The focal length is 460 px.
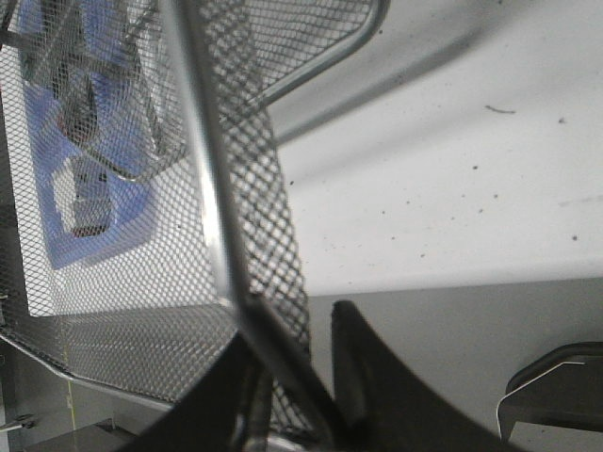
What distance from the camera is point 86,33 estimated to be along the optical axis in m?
0.22

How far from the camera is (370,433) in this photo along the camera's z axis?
0.210ft

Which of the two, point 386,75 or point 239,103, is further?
point 386,75

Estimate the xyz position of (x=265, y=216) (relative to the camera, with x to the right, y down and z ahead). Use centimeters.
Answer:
(-0.7, 0.0, 10.1)

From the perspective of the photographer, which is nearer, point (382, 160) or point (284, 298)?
point (284, 298)

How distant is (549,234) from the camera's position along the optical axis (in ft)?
0.49

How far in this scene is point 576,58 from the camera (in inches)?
5.47

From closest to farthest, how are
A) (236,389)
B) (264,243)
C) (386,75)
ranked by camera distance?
(236,389) → (264,243) → (386,75)

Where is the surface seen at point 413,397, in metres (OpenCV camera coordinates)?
(0.018, 0.028, 0.072)

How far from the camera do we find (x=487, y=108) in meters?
0.16

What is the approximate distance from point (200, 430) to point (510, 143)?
134mm

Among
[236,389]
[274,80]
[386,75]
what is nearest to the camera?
[236,389]

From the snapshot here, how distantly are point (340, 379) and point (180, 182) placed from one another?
0.12m

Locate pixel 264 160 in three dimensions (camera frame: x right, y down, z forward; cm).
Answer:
(-0.8, -1.2, 10.6)

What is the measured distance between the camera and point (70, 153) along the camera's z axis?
0.847 ft

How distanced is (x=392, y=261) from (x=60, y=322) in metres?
0.19

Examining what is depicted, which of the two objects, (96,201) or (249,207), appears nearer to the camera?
(249,207)

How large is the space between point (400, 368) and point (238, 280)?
0.03 metres

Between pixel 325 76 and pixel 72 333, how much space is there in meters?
0.19

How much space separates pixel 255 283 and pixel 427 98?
4.75 inches

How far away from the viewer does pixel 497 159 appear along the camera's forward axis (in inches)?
6.24

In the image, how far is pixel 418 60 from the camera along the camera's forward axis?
0.577ft

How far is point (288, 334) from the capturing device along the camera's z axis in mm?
84
